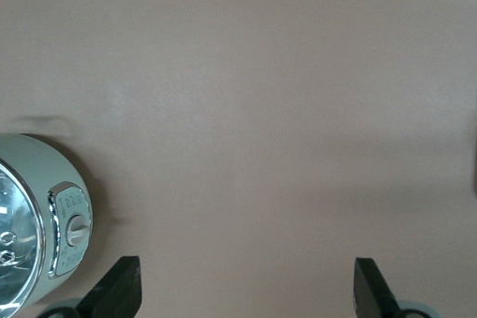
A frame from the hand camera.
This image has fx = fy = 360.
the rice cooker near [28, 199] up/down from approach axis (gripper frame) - Down: 30 millimetres
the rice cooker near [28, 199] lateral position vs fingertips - Left: 275 millimetres
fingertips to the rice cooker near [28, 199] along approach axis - 258 millimetres
